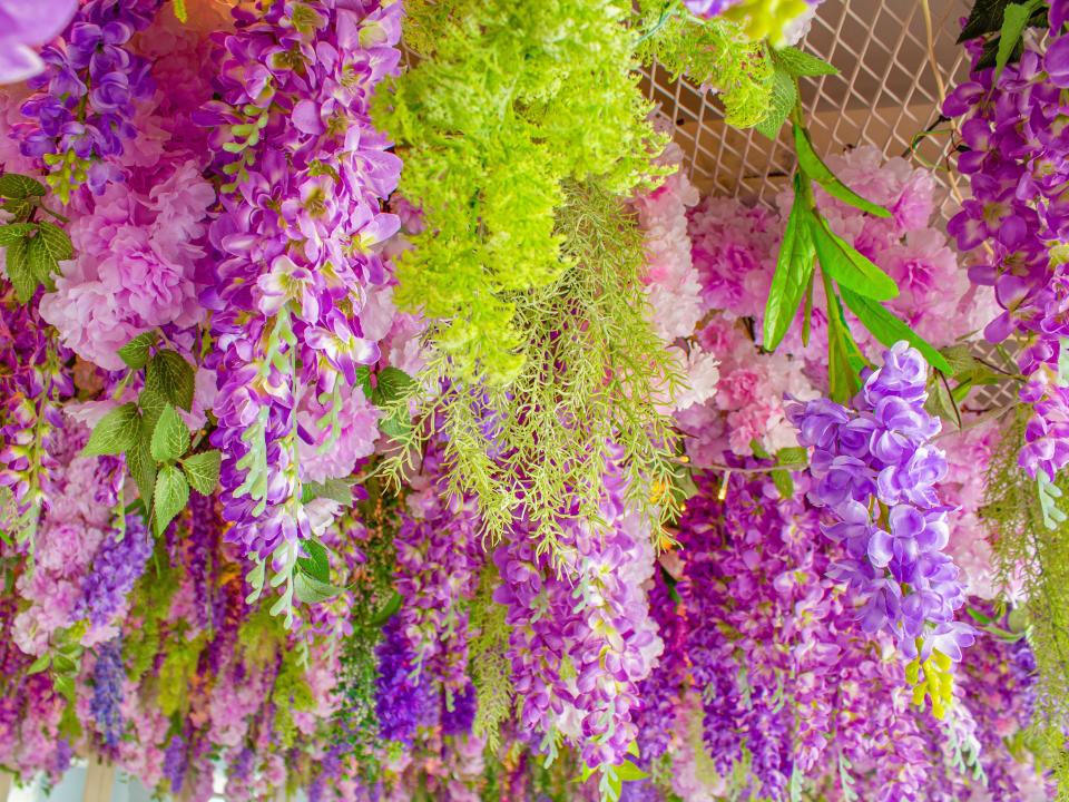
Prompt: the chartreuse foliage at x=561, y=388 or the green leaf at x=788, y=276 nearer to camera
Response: chartreuse foliage

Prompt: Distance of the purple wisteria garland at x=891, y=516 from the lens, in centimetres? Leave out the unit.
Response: 92.7

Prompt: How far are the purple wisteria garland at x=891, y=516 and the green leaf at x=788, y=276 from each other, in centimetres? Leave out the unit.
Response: 31.7

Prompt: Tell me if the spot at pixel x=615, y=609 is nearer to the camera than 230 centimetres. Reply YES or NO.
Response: YES

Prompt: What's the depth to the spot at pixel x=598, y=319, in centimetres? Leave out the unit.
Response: 98.5

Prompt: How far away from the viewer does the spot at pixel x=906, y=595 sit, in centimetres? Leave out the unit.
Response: 92.3

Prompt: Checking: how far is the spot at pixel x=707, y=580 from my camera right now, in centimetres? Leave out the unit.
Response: 152.7

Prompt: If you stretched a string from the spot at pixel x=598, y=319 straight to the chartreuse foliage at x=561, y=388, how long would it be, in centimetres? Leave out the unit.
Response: 6.2

